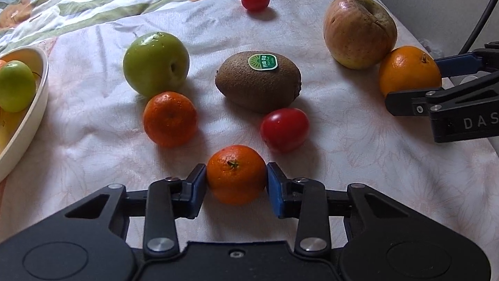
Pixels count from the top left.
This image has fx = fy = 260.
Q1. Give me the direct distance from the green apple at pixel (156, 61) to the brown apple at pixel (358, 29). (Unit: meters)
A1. 0.162 m

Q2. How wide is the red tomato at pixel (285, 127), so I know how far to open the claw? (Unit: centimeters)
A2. 3.4 cm

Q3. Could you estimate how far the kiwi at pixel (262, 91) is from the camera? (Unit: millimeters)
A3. 178 mm

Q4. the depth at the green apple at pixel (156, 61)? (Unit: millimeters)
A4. 185 mm

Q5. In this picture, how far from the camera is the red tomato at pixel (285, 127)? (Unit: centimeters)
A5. 16.4 cm

